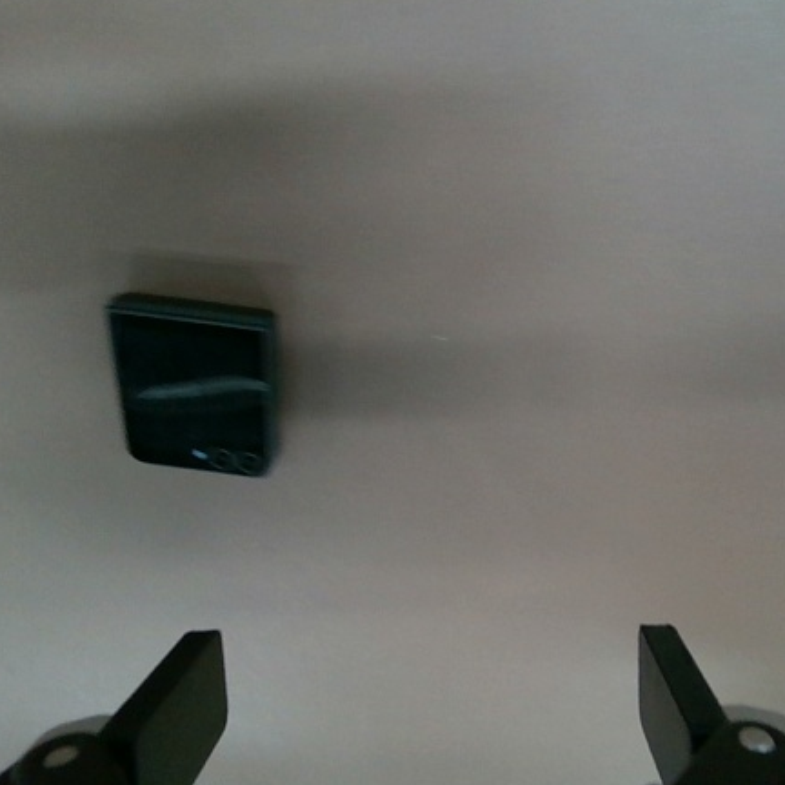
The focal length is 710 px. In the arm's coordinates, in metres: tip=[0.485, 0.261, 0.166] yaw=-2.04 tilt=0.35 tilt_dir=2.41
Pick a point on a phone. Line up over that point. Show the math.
Phone: at (197, 386)
Where the gripper would land: (485, 351)
Gap right in the image ≈ -0.128 m
Gap up in the image ≈ -0.012 m
Image right, in the arm's axes = (cos(yaw), sin(yaw)) = (cos(-2.04), sin(-2.04)) = (-0.452, -0.892)
Image up, in the arm's axes = (-sin(yaw), cos(yaw)) = (0.892, -0.452)
Move = gap right × image right + gap up × image up = -0.128 × (-0.452, -0.892) + (-0.012) × (0.892, -0.452) = (0.047, 0.120) m
New position = tip + move = (0.485, 0.261) + (0.047, 0.120) = (0.532, 0.381) m
Distance to move = √(0.047² + 0.120²) = 0.129 m
Lined up to begin with (within 0.02 m)? 0.129 ≥ 0.02, so no
